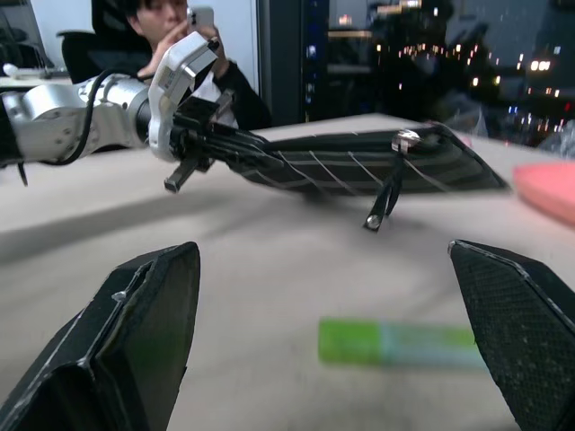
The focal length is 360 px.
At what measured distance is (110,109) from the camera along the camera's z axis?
0.33 metres

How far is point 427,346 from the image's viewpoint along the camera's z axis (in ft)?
0.66

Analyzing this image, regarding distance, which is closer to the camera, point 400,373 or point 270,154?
point 400,373

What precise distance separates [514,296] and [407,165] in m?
0.18

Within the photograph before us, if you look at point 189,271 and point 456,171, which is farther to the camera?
point 456,171

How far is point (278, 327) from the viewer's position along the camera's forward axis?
22.7 cm

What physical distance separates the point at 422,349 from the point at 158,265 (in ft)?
0.58

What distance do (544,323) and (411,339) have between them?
15.0cm

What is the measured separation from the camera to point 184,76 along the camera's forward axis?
289mm

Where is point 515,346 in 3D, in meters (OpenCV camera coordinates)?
(0.048, 0.027, 0.072)

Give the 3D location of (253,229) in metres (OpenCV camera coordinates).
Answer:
(-0.029, 0.013, 0.331)

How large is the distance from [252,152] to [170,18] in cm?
70.6

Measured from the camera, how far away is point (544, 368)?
0.06m

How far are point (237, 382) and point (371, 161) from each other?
0.575 feet

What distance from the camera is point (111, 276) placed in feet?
0.23

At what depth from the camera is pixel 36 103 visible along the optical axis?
0.985 feet

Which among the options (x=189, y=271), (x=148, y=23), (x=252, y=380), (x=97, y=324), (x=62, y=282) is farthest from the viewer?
(x=148, y=23)

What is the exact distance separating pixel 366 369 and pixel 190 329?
0.14m

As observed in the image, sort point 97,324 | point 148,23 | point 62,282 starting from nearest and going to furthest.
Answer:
point 97,324, point 62,282, point 148,23

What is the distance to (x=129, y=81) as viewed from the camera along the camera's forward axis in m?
0.34

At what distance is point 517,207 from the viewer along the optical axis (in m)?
0.38

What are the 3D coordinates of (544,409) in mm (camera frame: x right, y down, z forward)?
(48, 35, 64)

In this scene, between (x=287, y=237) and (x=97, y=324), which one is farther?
(x=287, y=237)
